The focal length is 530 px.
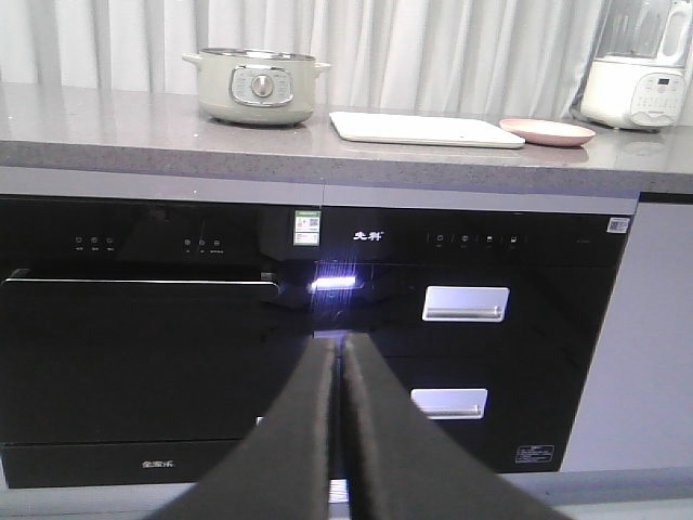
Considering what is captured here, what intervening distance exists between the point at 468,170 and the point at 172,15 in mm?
891

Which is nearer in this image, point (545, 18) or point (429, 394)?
point (429, 394)

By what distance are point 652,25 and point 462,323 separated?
38.77 inches

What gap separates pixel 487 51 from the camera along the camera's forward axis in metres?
1.476

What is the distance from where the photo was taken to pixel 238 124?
42.43 inches

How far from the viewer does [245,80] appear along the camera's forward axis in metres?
1.004

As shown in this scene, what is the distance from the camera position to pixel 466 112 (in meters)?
1.538

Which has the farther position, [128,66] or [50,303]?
[128,66]

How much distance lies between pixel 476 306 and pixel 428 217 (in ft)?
0.713

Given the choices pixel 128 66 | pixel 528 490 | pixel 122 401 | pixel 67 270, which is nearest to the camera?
pixel 67 270

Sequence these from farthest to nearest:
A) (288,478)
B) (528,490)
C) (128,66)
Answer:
(128,66) → (528,490) → (288,478)

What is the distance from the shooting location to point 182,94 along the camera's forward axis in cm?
141.8

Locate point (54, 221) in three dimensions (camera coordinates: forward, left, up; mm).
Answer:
(877, 449, 26)

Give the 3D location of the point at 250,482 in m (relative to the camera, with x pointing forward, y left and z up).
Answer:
(0.065, 0.010, -0.030)

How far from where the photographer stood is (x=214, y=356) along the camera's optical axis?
1.008 m

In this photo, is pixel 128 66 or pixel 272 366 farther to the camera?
pixel 128 66

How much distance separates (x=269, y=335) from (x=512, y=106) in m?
1.004

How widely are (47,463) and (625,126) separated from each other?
60.48 inches

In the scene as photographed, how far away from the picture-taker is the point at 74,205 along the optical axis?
2.865ft

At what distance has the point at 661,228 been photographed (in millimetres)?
1009

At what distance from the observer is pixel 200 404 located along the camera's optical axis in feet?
3.429

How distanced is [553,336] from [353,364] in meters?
1.094

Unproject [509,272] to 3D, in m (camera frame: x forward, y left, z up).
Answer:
(1.018, -0.337, -0.067)
